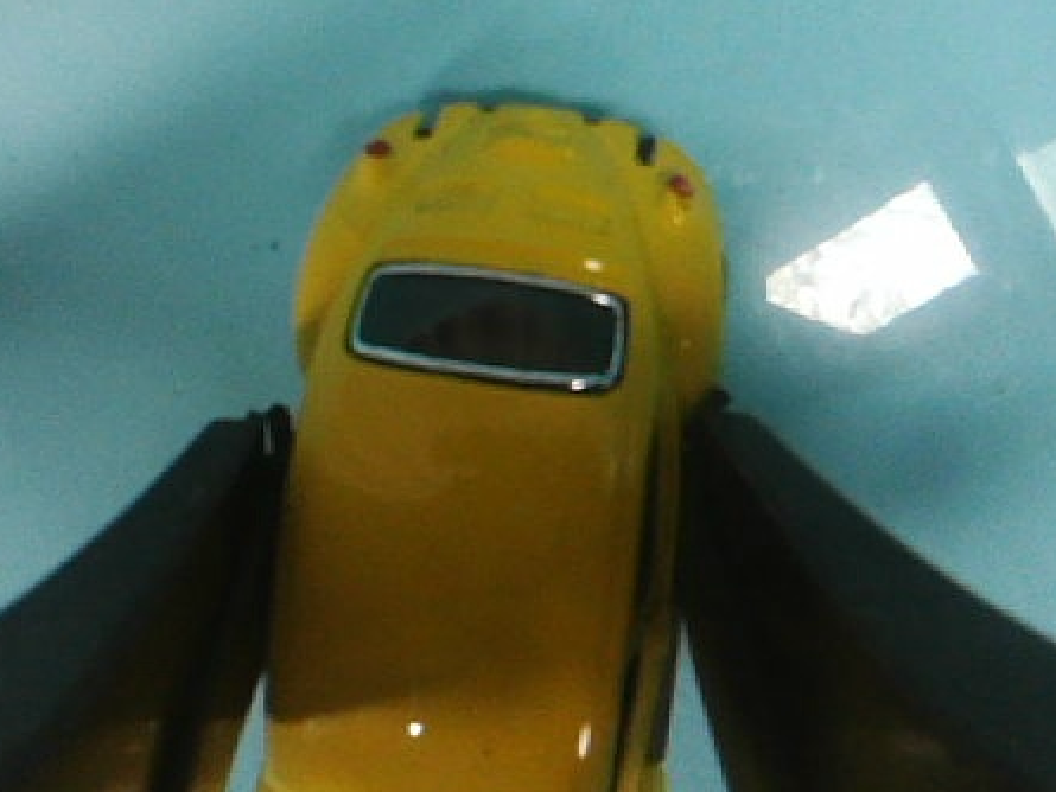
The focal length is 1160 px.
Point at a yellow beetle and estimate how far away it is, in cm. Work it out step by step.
Location: (511, 290)
Endpoints: (291, 467), (677, 501)
Span in the image = √((677 - 291)² + (501 - 467)²) = 387 px
True span ≈ 3.9 cm
Depth = focal length × true span / span in the image = 1160 × 3.9 / 387 = 11.7 cm
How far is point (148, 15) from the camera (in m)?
0.143
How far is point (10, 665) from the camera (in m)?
0.075
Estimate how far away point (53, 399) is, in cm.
15.0
